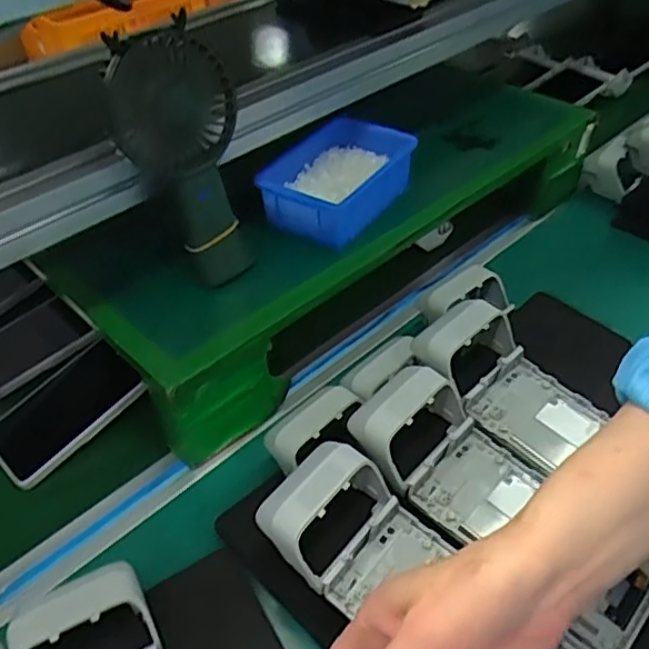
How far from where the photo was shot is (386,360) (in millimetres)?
547

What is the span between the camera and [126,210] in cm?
51.6

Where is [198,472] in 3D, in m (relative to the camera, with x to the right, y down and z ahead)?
(-0.107, 0.126, 0.558)

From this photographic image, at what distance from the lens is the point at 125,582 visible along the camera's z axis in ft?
1.40

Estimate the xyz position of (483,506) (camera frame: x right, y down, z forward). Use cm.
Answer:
(11.5, 13.1, 47.1)

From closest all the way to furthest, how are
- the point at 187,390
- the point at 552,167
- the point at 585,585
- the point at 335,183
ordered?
the point at 585,585
the point at 187,390
the point at 335,183
the point at 552,167

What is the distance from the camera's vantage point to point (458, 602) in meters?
0.31

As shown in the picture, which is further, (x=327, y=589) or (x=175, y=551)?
(x=175, y=551)

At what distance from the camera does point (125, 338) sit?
0.51 m

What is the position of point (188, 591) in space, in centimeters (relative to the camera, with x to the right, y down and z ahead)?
(-9.8, 19.2, 47.1)

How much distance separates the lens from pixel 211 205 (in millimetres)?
515

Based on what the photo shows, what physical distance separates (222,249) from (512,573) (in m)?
0.33

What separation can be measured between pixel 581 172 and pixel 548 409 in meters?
0.34

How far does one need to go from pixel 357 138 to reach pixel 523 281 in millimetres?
294

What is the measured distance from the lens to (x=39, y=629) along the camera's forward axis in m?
0.40

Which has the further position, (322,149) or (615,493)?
(322,149)

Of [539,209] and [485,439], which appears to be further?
[539,209]

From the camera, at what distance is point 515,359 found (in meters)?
0.55

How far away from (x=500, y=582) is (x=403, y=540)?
0.490 ft

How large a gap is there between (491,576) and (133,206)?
1.216 ft

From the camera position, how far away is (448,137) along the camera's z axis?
27.50 inches

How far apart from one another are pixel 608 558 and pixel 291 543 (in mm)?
187

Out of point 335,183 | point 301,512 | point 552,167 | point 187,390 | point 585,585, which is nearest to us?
point 585,585
